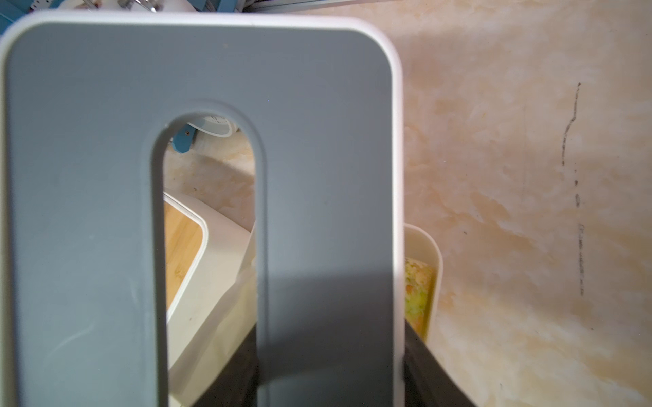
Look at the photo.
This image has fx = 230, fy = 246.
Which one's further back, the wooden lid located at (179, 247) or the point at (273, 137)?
Of the wooden lid located at (179, 247) and the point at (273, 137), the more distant from the viewpoint is the wooden lid located at (179, 247).
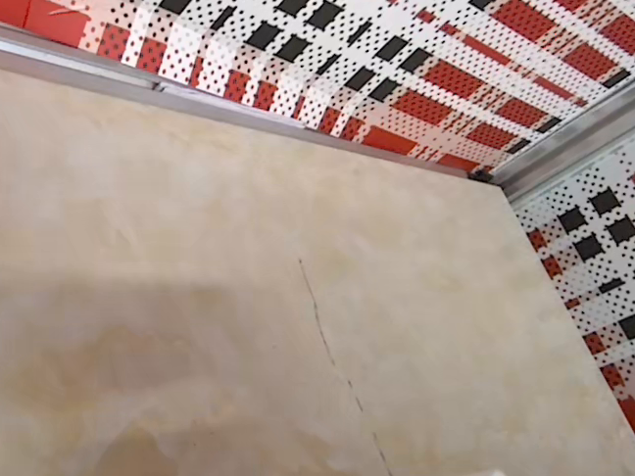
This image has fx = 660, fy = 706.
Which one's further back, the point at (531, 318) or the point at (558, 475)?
Of the point at (531, 318) and the point at (558, 475), the more distant from the viewpoint is the point at (531, 318).
